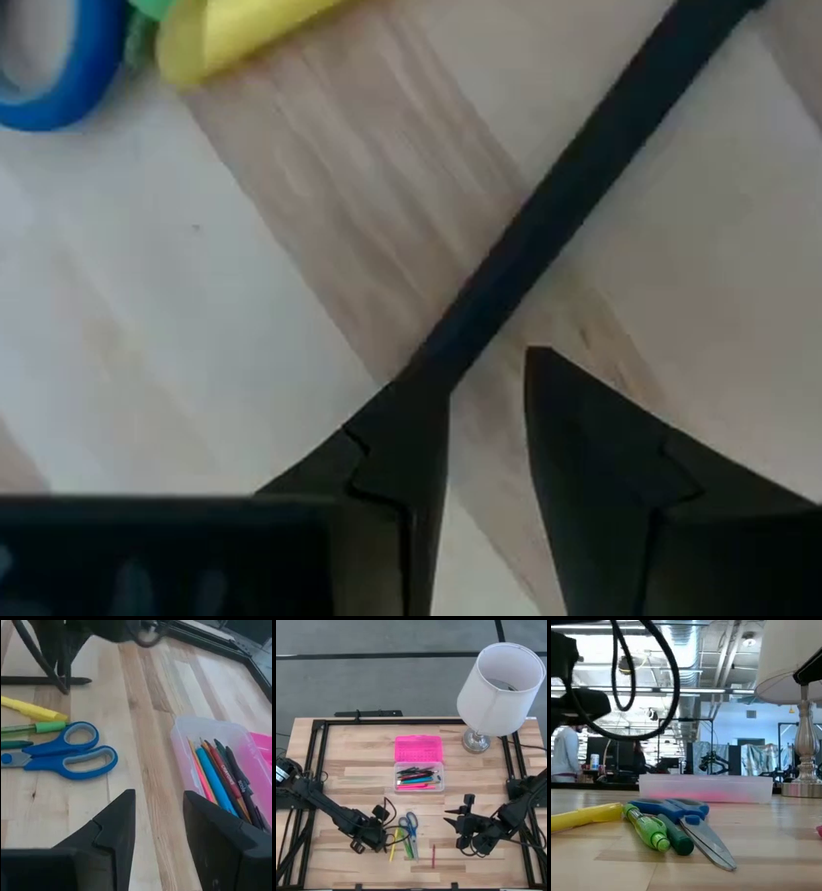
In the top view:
How much should the claw move across and up or down to aim at the black pen at (603, 145)? Don't use digits. Two centimetres to the right, four centimetres up.
Robot, how far forward along the approach axis is the black pen at (603, 145) from your fingertips? Don't use digits. One centimetre.
